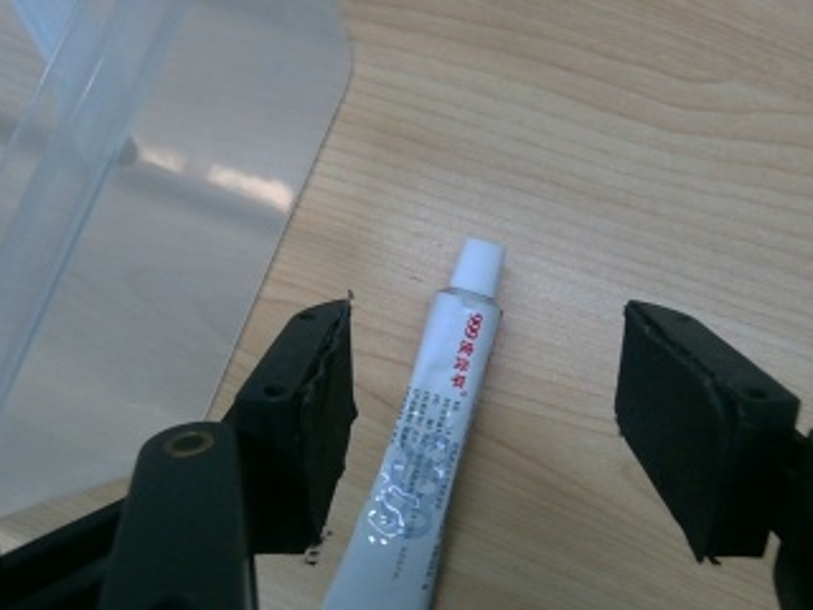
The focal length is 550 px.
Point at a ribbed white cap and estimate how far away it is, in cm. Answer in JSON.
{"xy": [478, 268], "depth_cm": 16.6}
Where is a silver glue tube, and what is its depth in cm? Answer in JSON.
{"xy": [384, 578], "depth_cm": 15.9}
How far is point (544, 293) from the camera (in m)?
0.180
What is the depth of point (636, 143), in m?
0.184
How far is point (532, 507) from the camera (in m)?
0.171
